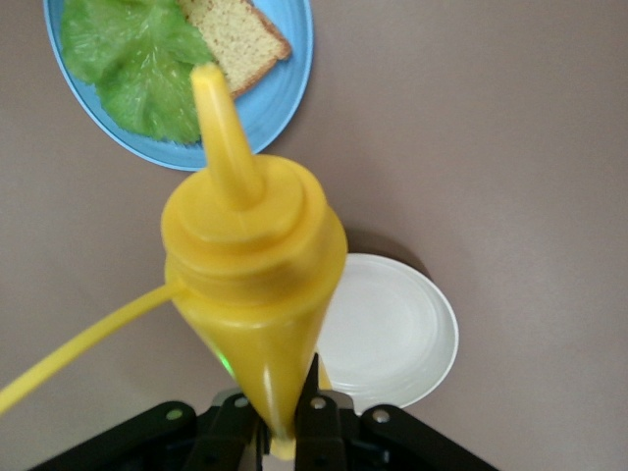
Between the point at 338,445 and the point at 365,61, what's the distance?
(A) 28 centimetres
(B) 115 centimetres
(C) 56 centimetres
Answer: (A)
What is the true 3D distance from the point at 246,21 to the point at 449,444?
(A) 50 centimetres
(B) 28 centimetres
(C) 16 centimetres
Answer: (B)
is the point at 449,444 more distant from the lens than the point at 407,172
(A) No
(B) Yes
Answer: (A)
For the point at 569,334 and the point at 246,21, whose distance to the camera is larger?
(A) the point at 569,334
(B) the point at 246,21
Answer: (A)
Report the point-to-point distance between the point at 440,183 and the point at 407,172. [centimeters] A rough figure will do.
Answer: 3 centimetres
